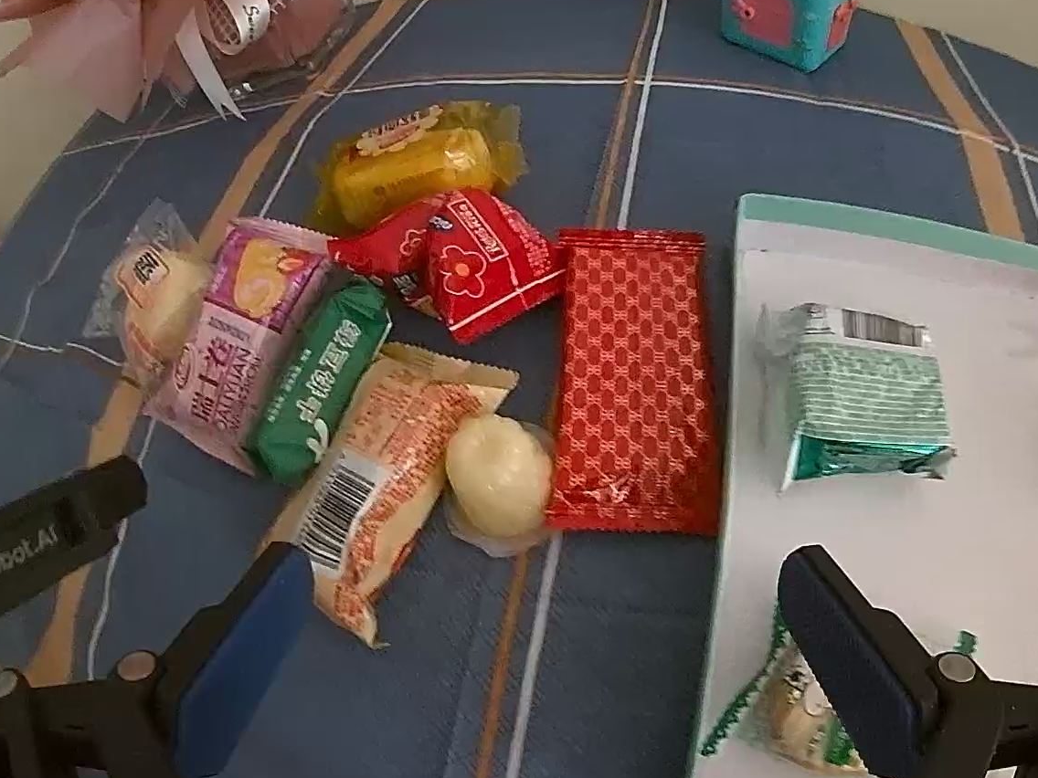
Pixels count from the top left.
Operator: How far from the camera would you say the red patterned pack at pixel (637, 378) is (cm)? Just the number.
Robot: 19.4
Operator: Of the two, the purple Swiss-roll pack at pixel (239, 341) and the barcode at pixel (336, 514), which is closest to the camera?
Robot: barcode
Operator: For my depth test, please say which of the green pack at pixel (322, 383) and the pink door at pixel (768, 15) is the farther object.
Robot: pink door
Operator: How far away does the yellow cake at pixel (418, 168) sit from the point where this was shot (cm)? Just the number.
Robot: 22.5
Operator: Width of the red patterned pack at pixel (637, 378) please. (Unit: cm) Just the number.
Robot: 5.5
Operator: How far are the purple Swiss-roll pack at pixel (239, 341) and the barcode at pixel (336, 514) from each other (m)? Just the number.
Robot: 0.085
